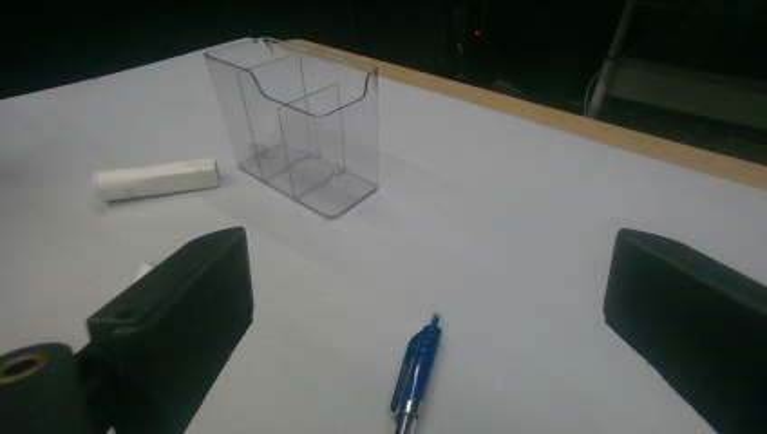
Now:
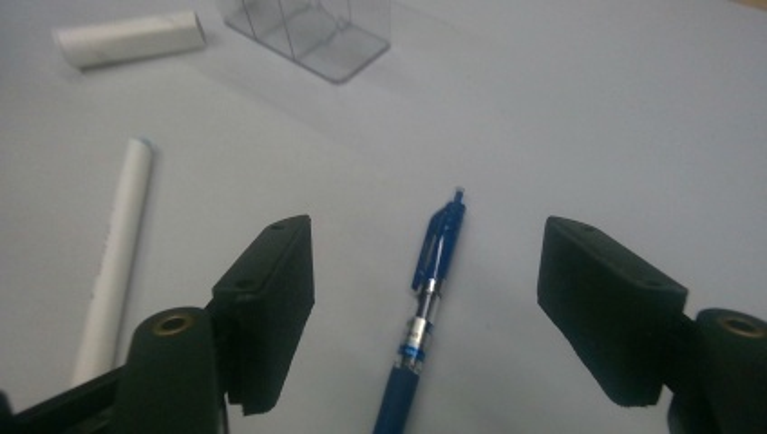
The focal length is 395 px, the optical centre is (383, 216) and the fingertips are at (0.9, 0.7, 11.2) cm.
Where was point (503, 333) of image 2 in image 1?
out of view
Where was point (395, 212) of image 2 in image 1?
[376, 334]
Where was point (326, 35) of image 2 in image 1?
[323, 178]
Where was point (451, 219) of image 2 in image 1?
[428, 342]
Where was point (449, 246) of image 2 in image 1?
[426, 368]
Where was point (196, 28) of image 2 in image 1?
[214, 171]
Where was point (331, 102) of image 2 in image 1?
[323, 233]
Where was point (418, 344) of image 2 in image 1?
out of view
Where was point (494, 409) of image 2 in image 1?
out of view
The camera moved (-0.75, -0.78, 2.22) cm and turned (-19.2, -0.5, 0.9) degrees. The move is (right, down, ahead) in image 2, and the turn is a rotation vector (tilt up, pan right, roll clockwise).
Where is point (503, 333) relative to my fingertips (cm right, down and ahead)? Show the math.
Match in image 1: out of view, so can't triangulate
Depth ≈ 17.2 cm
Right of the camera = (x − centre x) × depth ÷ focal length = (503 − 383) × 17.2 ÷ 395 = 5.2 cm
Down from the camera = (y − centre y) × depth ÷ focal length = (333 − 216) × 17.2 ÷ 395 = 5.1 cm
Offset = (right, down, depth) − fingertips = (5.2, 5.1, 17.2) − (0.9, 0.7, 11.2) = (4.3, 4.4, 6.0) cm
Would closing now pinch that exact spot? no
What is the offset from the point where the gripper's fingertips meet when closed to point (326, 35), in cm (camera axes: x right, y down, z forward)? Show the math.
Match in image 1: (323, 178)
Lens distortion: small
Corrected for the turn = (323, 178) rotated by (19.2, 0.5, -0.9) degrees = (319, 36)
Shift in x = 319 − 326 = -7 px, too small to triangulate
Depth ≈ 28.6 cm
Right of the camera ≈ -4.1 cm
Down from the camera ≈ -13.3 cm
Offset = (right, down, depth) − fingertips = (-4.1, -13.3, 28.6) − (0.9, 0.7, 11.2) = (-5.0, -14.0, 17.4) cm
Would closing now pinch that exact spot? no
